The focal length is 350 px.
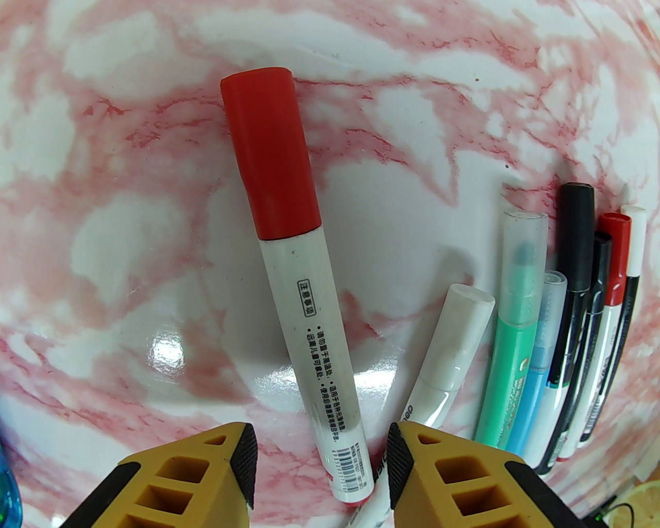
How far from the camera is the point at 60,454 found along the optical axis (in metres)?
0.099

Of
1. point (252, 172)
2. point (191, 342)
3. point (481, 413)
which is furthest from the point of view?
point (481, 413)

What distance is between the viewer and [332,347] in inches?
3.39

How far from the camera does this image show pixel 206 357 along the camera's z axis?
0.318 ft

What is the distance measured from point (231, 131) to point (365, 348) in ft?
0.239

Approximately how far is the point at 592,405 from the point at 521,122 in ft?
0.479

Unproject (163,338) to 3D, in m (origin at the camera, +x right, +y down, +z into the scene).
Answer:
(-0.046, 0.021, 0.093)

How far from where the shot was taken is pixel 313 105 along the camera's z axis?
3.25 inches

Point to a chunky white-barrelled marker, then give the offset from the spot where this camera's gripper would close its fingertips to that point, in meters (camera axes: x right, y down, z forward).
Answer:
(304, 310), offset (0.001, -0.035, -0.009)

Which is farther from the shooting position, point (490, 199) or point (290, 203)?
point (490, 199)

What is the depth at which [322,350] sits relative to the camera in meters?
0.085

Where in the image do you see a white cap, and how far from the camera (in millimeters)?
[456,335], 94 millimeters

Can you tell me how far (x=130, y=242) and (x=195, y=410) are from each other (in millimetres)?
58

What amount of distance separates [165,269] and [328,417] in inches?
2.39

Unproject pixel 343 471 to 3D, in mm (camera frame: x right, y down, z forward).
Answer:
(8, 67, 98)

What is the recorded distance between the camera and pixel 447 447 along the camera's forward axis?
0.073m

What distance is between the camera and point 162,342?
0.307 feet

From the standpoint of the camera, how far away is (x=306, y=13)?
0.074 meters

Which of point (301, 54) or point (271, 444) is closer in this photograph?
point (301, 54)
